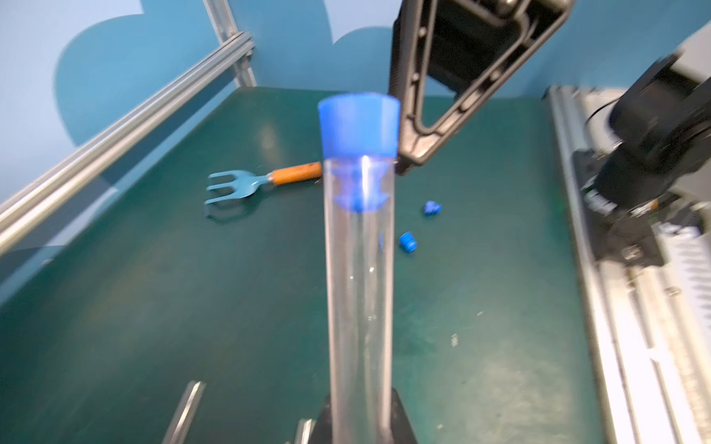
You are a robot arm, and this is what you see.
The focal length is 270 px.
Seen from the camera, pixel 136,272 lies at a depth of 360 millimetres.
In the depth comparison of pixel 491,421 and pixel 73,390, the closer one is pixel 491,421.
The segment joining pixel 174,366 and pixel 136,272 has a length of 153 millimetres.
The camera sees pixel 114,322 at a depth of 317 millimetres.
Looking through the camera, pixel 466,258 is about 326 millimetres away.
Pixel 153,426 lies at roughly 243 millimetres from the camera.
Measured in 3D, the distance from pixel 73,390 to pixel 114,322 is 70 millimetres.
